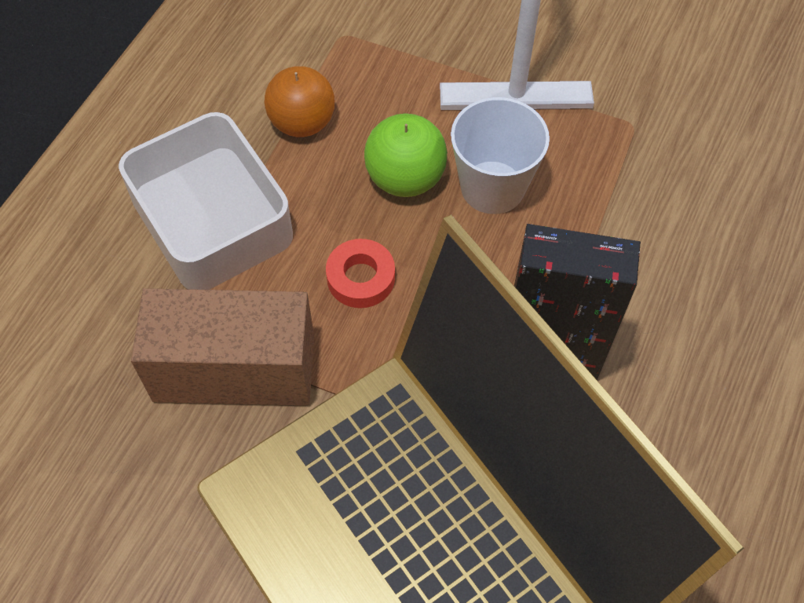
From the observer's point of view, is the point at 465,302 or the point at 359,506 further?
the point at 359,506

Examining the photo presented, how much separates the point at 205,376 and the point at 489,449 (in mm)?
247

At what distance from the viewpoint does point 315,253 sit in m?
0.994

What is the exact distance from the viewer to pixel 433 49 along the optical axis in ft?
3.683

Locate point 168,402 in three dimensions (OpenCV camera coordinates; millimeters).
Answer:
(-209, 90, 917)

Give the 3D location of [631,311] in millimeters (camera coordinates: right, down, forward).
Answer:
(217, 9, 968)

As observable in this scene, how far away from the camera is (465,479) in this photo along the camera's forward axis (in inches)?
34.33

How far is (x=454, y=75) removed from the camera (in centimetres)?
110.2

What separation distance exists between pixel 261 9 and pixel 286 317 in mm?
450

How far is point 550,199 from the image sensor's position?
102.5 centimetres

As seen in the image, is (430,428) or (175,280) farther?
(175,280)

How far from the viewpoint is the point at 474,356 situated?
0.817 m

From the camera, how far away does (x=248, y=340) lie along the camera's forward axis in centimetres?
85.2

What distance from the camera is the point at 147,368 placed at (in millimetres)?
855

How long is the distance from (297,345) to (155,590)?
0.760 feet

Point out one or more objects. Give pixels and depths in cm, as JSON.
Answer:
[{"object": "box", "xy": [224, 346], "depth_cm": 84.9}, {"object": "laptop", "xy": [467, 472], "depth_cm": 87.5}]

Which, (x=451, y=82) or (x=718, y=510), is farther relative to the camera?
(x=451, y=82)

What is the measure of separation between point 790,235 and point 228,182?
0.560 m
